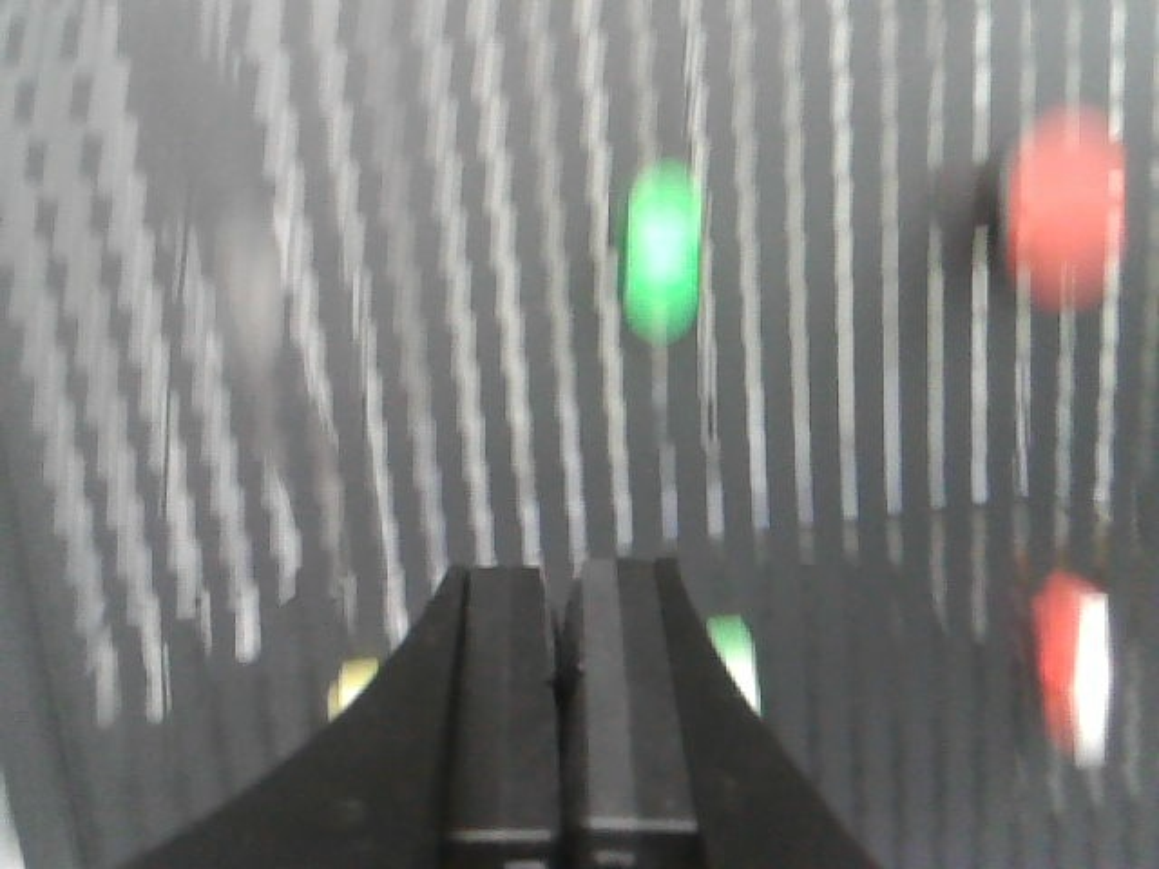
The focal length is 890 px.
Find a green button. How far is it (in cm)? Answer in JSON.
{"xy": [665, 250], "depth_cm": 26.5}
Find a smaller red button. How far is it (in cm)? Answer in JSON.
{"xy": [1067, 207], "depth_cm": 27.4}
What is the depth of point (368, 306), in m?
0.283
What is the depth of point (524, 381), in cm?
29.2
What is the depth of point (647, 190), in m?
0.285
